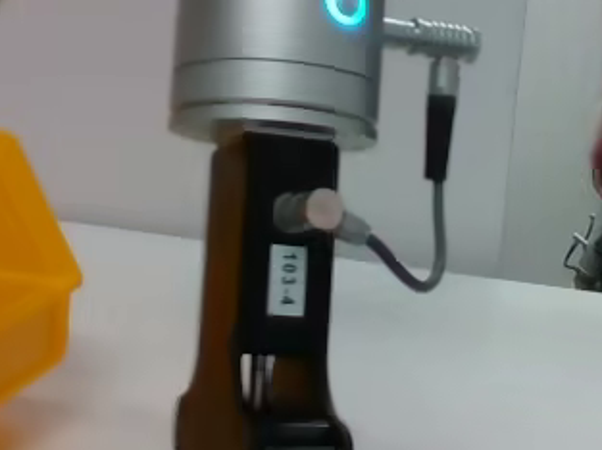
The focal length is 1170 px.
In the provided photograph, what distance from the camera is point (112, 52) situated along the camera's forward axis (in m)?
0.849

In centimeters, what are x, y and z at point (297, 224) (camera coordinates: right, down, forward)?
(-0.1, 0.0, 28.9)

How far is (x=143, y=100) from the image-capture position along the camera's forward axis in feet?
2.792

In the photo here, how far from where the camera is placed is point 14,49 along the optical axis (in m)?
0.866

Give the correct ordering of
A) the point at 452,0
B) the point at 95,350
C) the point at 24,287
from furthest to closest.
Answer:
the point at 452,0 > the point at 95,350 > the point at 24,287

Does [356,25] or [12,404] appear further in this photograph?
[12,404]

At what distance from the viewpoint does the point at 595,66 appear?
231.5 centimetres

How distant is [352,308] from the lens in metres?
0.704

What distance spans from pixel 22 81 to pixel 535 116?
165.3 cm

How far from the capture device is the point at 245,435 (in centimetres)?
28.4

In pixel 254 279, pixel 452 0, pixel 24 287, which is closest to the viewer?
pixel 254 279

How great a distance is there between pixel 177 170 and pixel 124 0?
127 mm

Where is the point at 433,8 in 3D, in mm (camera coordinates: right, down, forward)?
(90, -148, 791)

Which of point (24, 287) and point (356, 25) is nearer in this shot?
point (356, 25)

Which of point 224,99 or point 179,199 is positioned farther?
point 179,199

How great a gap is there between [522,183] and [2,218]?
1985 mm

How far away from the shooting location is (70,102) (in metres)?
0.865

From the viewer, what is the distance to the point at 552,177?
7.847 feet

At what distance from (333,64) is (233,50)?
0.026 metres

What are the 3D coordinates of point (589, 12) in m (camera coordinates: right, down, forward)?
(0.572, -0.422, 2.289)

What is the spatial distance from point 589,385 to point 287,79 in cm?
36.5

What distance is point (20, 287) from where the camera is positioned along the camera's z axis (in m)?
0.514

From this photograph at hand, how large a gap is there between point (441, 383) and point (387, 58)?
0.290m
